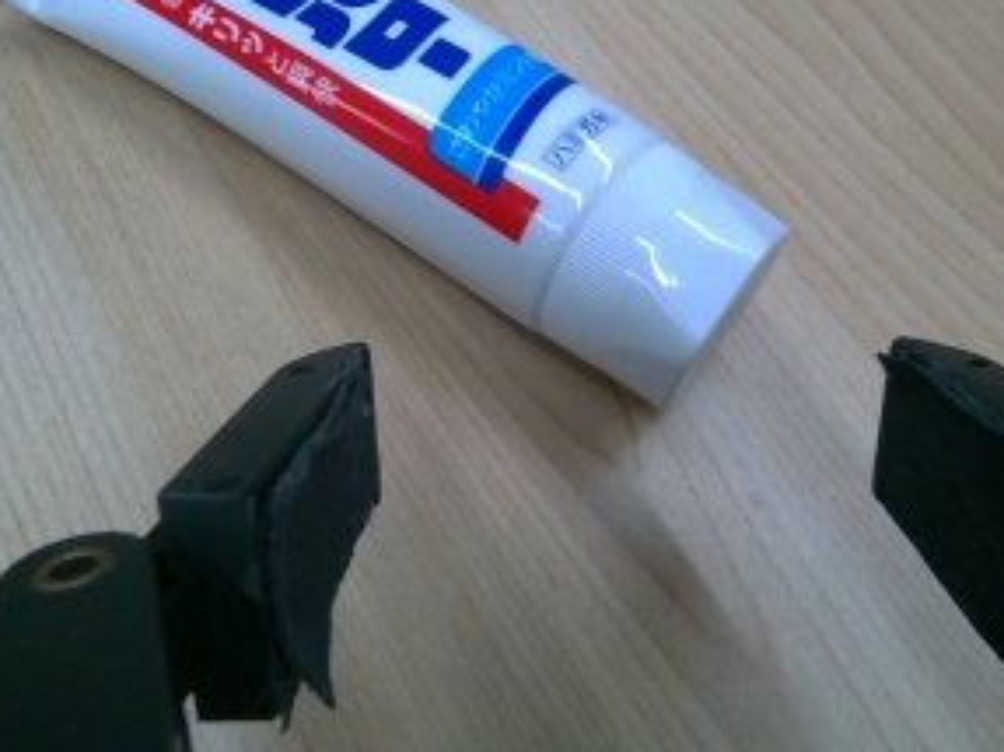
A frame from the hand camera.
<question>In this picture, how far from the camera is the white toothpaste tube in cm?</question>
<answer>around 13.7 cm</answer>
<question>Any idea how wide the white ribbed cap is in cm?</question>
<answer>around 2.6 cm</answer>
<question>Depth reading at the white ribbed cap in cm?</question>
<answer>around 11.3 cm</answer>
